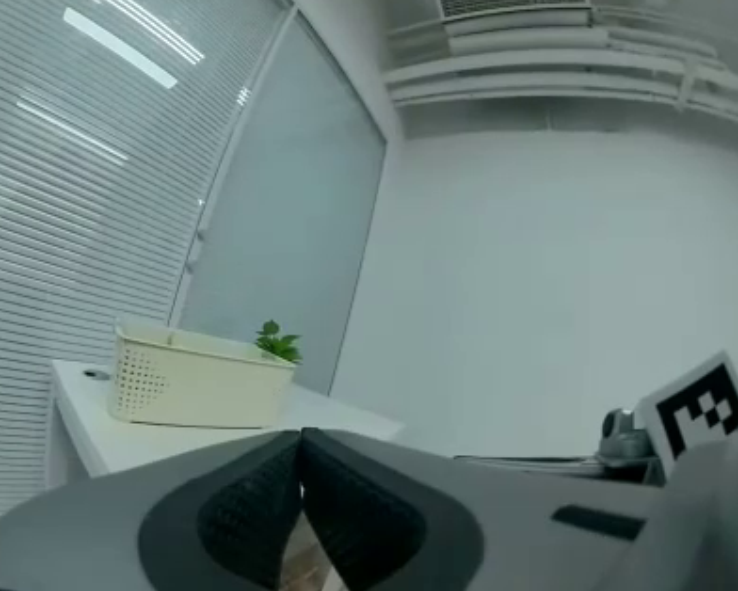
The point at (x=356, y=288) sits 176 centimeters from the camera.
The point at (x=439, y=247) sits 175 centimeters from the camera.
The point at (x=134, y=191) sits 56 centimeters from the camera.
The point at (x=337, y=354) sits 166 centimeters from the camera.
The point at (x=255, y=200) sits 95 centimeters from the camera.
